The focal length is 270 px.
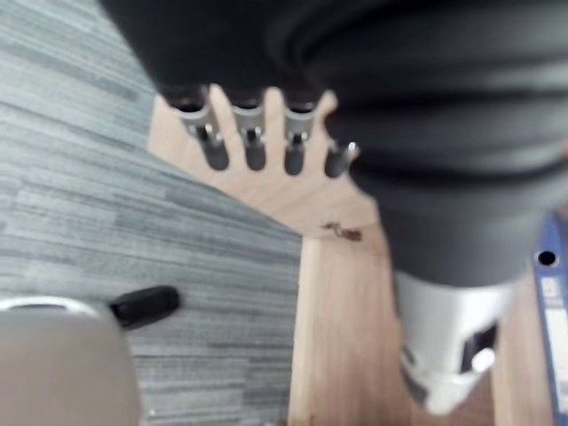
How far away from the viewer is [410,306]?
72mm

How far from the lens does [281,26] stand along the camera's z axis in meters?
0.043

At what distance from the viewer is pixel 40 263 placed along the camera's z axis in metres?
0.457

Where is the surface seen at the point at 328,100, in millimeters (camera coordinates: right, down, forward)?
(41, -128, 290)

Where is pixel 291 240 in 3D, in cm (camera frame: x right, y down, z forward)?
(0.2, 5.9, 72.5)

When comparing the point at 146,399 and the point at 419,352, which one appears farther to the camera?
the point at 146,399

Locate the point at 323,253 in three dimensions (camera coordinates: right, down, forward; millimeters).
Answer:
(83, 87, 680)

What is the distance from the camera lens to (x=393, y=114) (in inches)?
1.71

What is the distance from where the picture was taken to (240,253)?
2.114 ft

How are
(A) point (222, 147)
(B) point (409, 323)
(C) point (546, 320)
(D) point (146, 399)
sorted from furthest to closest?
(D) point (146, 399) → (C) point (546, 320) → (A) point (222, 147) → (B) point (409, 323)

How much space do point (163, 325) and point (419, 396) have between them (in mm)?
546

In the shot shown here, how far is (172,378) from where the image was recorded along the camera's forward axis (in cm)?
52.0

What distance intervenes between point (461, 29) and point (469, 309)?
0.046 m

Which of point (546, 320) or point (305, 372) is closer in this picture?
point (546, 320)

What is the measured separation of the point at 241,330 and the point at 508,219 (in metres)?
0.636

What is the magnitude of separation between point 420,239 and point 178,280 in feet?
1.919

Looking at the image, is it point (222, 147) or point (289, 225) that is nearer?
point (222, 147)

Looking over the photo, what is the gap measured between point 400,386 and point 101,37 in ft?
3.681

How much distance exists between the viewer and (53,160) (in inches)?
19.61

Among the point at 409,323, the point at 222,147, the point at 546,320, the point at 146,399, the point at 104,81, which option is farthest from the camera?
the point at 104,81

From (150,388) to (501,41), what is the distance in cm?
64.5

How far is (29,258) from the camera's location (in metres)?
0.451

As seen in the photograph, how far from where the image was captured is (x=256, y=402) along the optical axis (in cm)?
59.1
